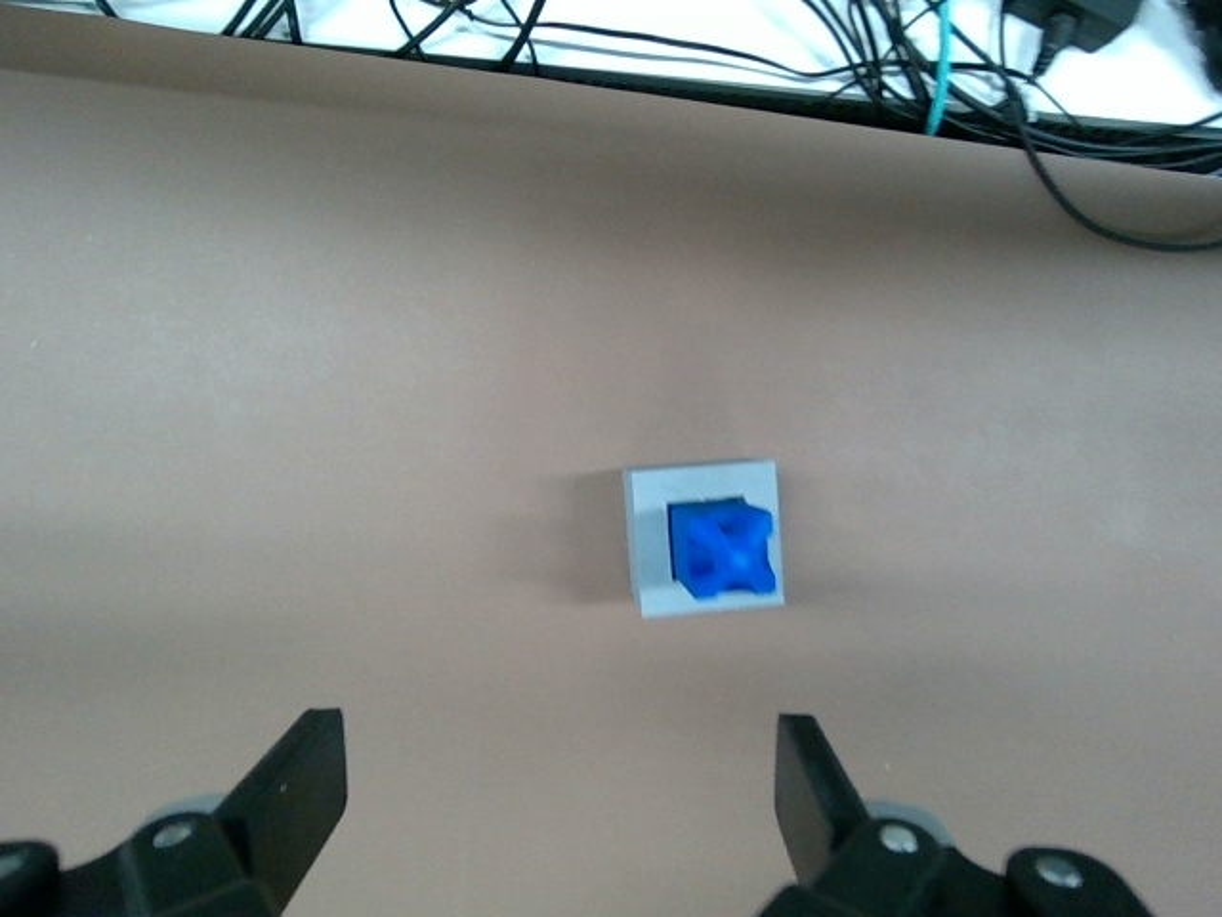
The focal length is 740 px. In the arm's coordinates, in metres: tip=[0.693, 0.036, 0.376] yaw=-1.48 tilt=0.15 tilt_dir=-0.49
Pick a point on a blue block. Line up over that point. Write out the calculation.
Blue block: at (718, 535)
Spot straight below the gripper: (567, 532)
Offset right in the image ≈ 0.081 m
Offset up in the image ≈ 0.010 m
Image right, in the arm's axes = (cos(yaw), sin(yaw)) = (cos(-1.48), sin(-1.48)) = (0.091, -0.996)
Image up, in the arm's axes = (-sin(yaw), cos(yaw)) = (0.996, 0.091)
Move = offset right * image right + offset up * image up = 0.081 * (0.091, -0.996) + 0.010 * (0.996, 0.091) = (0.017, -0.080) m
New position = tip + move = (0.693, 0.036) + (0.017, -0.080) = (0.710, -0.044) m
Length of the move = sqrt(0.017^2 + (-0.080)^2) = 0.082 m
Lined up before the move (within 0.02 m)? 0.082 >= 0.02, so no
